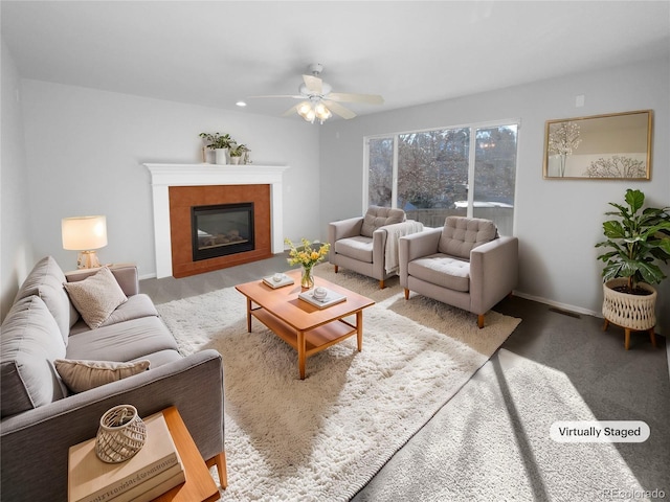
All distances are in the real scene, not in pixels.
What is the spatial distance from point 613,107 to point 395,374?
316 cm

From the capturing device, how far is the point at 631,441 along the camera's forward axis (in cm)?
190

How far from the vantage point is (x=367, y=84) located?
372 cm

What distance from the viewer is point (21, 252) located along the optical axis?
2980mm

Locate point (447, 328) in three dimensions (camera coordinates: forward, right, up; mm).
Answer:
(3205, 1047, -726)

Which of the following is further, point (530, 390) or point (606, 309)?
point (606, 309)

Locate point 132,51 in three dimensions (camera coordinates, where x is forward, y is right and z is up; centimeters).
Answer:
(288, -169, 167)

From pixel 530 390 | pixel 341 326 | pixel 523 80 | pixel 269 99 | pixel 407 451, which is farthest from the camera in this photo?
pixel 269 99

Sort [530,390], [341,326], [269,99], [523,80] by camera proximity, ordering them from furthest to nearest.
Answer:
[269,99] → [523,80] → [341,326] → [530,390]

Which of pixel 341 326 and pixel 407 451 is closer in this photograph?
pixel 407 451

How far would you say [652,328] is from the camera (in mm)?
2832

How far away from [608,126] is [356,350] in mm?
3111

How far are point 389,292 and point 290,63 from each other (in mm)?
2659

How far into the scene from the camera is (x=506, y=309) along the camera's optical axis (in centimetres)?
370

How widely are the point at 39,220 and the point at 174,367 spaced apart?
12.3 feet

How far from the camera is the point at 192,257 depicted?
5137 mm

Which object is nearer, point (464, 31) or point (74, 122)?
point (464, 31)

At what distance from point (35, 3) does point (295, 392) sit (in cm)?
292

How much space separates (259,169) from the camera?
559cm

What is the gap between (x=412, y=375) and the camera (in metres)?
2.48

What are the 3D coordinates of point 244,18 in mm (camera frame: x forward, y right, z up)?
(2264, -595, 1531)

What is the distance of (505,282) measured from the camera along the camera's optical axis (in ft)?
11.7

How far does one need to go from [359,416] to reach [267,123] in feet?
16.4
